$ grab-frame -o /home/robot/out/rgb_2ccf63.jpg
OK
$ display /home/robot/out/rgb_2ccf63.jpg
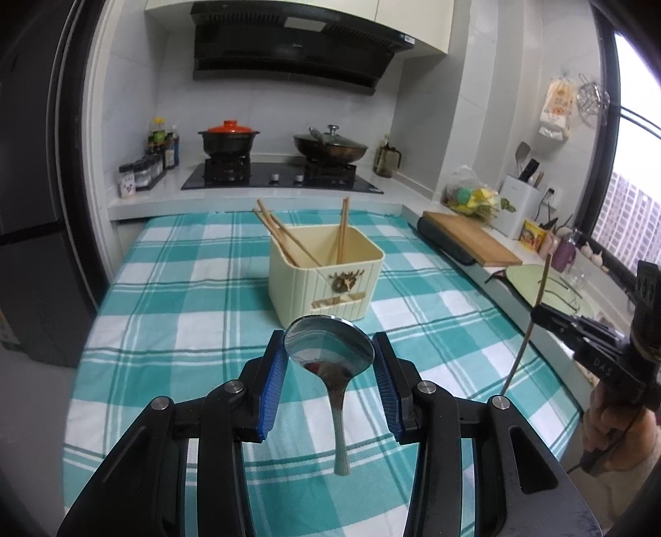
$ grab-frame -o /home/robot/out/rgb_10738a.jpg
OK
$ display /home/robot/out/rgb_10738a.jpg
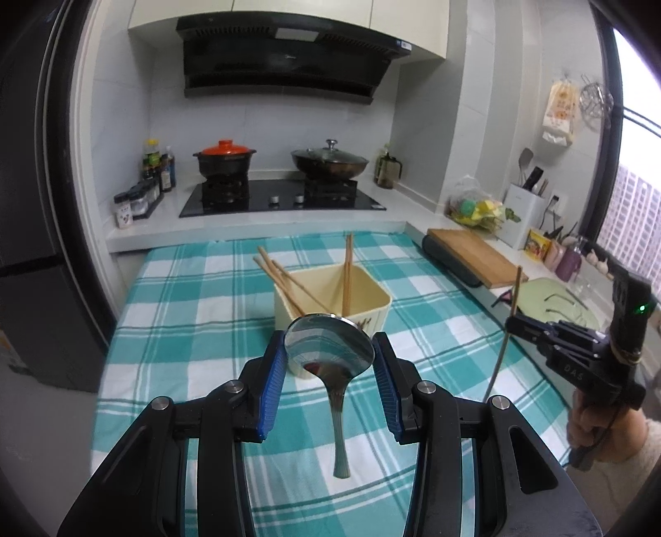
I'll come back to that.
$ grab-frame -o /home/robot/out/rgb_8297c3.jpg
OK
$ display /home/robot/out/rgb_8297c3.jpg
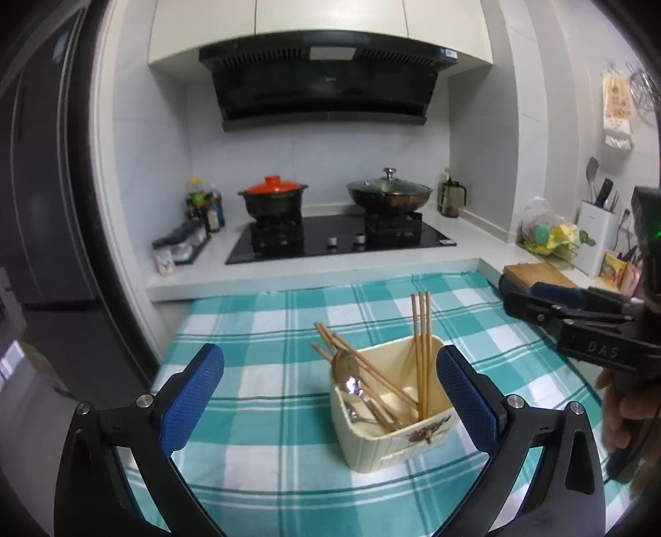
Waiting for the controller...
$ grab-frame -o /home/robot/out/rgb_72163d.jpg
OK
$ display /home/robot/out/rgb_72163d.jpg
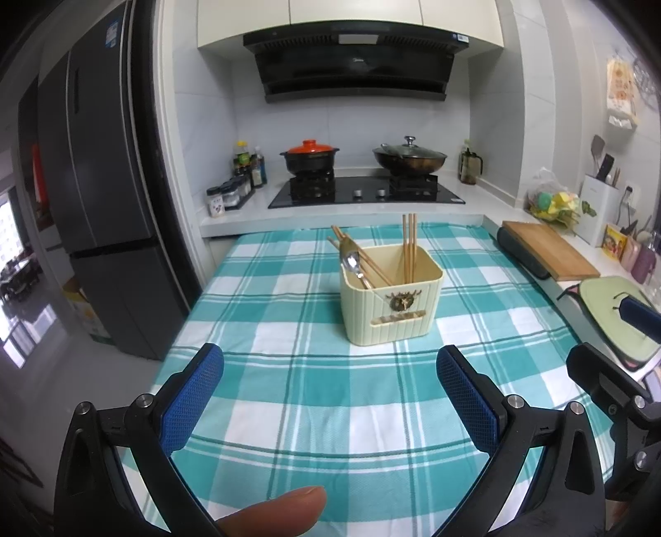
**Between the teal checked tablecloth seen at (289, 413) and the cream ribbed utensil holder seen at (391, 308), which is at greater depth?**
Farther: the cream ribbed utensil holder

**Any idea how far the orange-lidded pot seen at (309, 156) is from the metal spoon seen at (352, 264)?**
Around 0.66 m, point to point.

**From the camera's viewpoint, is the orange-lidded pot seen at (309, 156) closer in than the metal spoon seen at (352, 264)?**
No

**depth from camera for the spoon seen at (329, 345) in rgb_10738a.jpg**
It's roughly 0.12 m from the lens.

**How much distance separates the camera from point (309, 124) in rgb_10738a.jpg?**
Approximately 1.10 m.

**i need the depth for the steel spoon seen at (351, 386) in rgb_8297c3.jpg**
Approximately 0.26 m.

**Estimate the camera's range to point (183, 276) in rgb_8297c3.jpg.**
I'd say 0.66 m.

